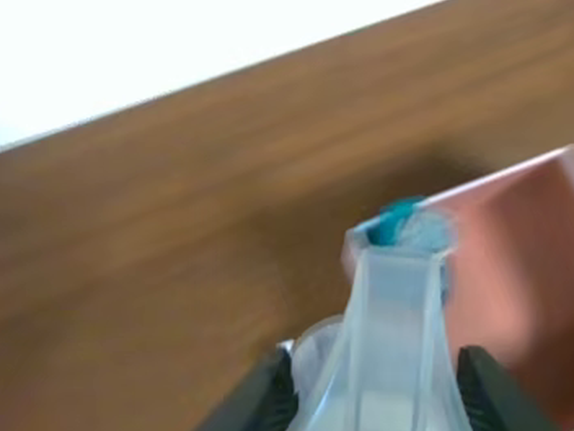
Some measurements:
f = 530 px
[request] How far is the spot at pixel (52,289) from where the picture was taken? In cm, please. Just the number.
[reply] 48.6
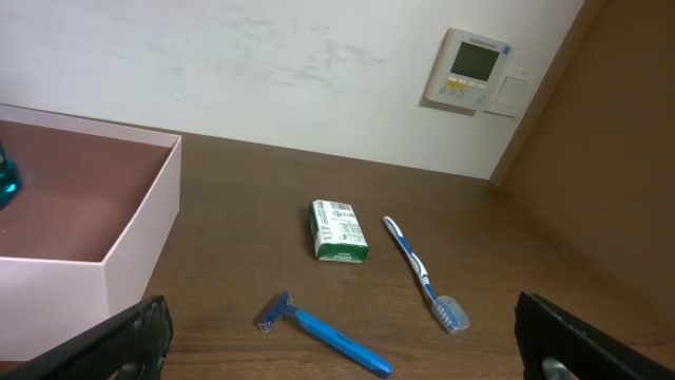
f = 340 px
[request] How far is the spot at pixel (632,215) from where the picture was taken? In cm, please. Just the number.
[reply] 51.1
